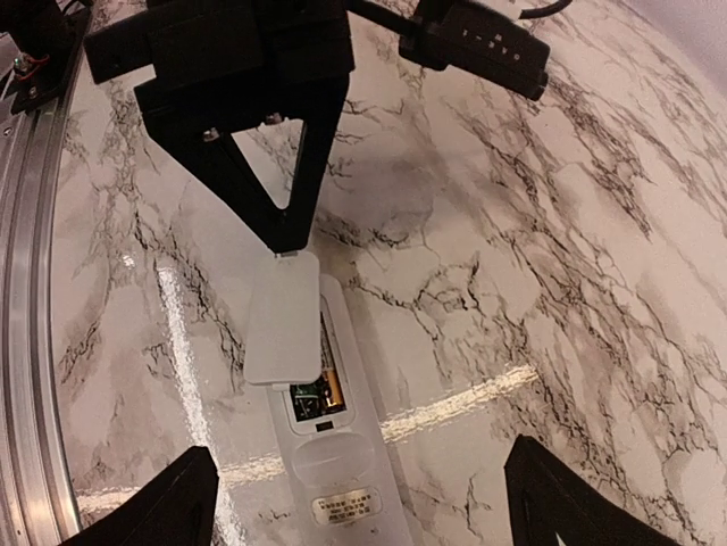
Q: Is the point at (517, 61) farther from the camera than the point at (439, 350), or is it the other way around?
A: The point at (439, 350).
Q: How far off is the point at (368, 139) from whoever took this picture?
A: 9 in.
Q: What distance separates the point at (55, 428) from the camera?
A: 6 in.
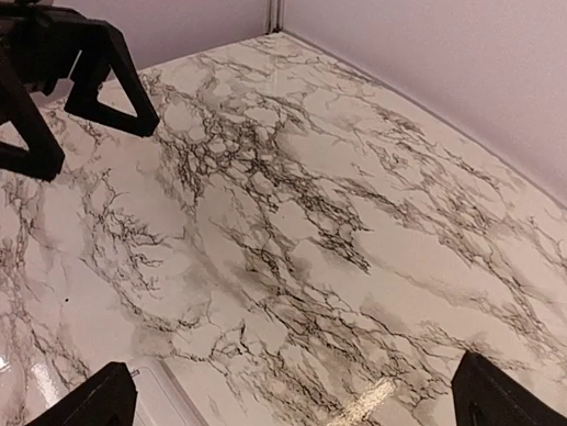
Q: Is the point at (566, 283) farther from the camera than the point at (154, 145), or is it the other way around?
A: The point at (154, 145).
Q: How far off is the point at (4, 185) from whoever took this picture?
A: 16 in.
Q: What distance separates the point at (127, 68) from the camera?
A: 8 in.
